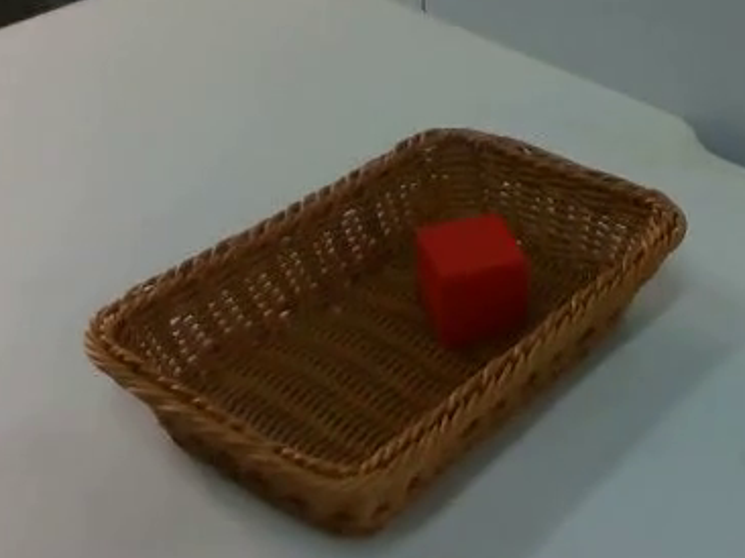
Prompt: would the red cube @ (x=475, y=277) be more than 3 cm across
Response: Yes.

Prompt: I'm wondering how far the red cube @ (x=475, y=277) is from the basket @ (x=283, y=355).
Response: ~11.3 cm

